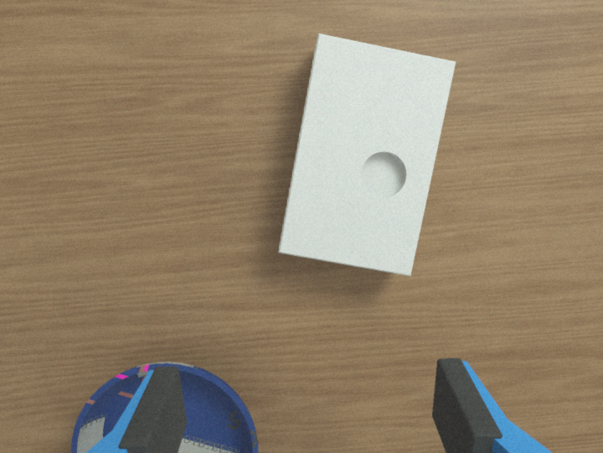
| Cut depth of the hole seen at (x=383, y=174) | 0.004m |
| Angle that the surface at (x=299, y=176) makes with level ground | 0° |
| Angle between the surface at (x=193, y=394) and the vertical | 90° |
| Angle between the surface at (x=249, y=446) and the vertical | 24° |
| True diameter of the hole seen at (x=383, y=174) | 0.017m |
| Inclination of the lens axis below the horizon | 84° |
